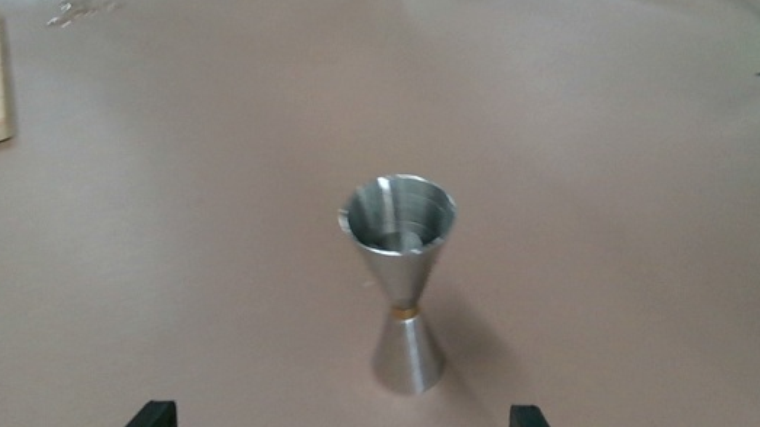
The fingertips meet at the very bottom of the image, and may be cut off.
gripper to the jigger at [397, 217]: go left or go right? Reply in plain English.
Right, as far as I can tell.
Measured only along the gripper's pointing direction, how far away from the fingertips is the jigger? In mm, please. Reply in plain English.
95mm forward.
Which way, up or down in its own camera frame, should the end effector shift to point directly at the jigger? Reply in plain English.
It has to go up to point at the jigger.
